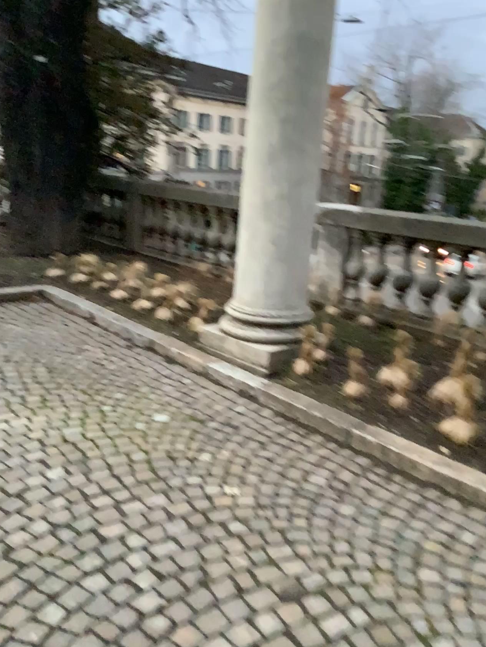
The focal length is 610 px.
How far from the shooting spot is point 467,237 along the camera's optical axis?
4.59 meters

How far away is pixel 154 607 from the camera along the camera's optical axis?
2.06m

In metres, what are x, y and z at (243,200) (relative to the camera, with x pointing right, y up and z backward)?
(0.00, 0.84, -4.11)

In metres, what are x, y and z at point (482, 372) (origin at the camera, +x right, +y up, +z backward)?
(1.66, -0.34, -4.21)

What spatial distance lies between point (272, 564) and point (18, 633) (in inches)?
35.5

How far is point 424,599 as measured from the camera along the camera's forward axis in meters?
2.21

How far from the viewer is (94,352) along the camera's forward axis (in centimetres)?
439

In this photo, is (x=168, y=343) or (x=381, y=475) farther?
(x=168, y=343)

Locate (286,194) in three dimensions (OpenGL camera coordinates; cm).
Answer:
(28, 84, -393)

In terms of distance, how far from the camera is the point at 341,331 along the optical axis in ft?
15.0

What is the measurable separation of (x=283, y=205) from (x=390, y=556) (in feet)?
7.50

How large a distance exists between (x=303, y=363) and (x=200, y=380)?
0.71 meters

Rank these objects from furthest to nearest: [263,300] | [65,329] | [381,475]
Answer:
[65,329] → [263,300] → [381,475]

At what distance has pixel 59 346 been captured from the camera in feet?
14.5

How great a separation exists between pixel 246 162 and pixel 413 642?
9.73 ft

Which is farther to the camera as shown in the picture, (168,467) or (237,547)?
(168,467)

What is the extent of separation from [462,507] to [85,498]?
5.61 ft

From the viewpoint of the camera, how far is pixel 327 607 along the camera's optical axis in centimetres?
211

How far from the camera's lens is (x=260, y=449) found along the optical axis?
3229 millimetres

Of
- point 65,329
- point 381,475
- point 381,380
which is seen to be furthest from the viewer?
point 65,329

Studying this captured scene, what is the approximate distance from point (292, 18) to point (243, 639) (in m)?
3.41

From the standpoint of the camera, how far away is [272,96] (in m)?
3.82
